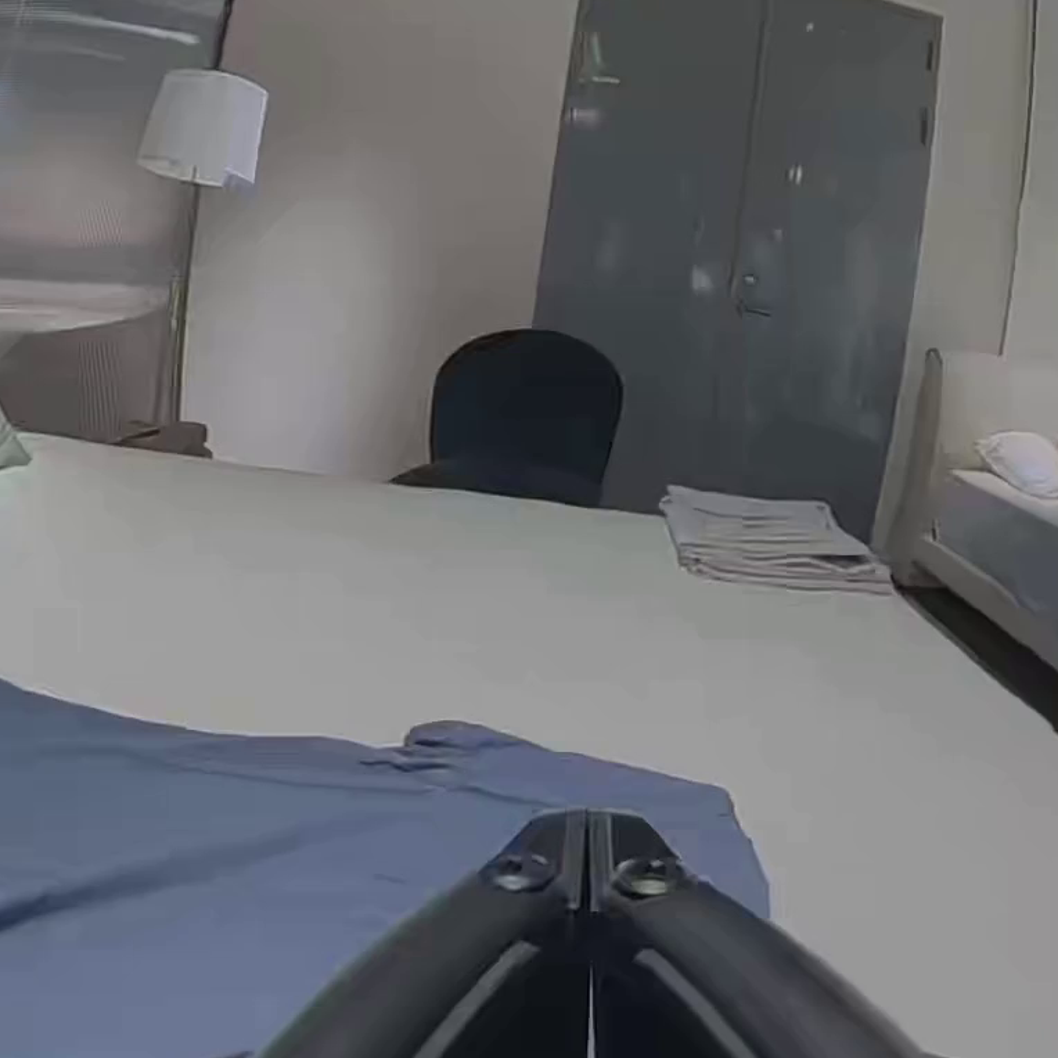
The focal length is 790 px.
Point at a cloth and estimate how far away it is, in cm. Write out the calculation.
Position in the image: (724, 538)
Endpoints: (669, 529), (872, 551)
Size in pixels = √((872 - 669)² + (551 - 529)²) = 204 px
Actual size ≈ 30.1 cm
Depth = focal length · actual size / size in pixels = 790 · 30.1 / 204 = 116.6 cm
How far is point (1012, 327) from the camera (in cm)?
288.4
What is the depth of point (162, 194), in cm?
237.2
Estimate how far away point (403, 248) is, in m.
2.70
